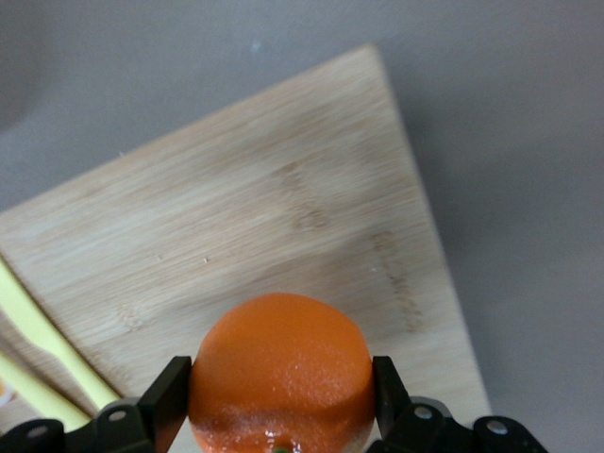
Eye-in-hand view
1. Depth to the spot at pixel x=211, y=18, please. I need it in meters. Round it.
roughly 0.16 meters
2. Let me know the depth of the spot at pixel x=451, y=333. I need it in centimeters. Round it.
roughly 21 centimeters
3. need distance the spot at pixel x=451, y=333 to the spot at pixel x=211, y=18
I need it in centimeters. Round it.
roughly 21 centimeters
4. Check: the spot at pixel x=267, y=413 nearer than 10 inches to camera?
yep
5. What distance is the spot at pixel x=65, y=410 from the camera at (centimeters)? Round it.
roughly 24 centimeters
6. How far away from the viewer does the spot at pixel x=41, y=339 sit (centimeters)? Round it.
roughly 22 centimeters
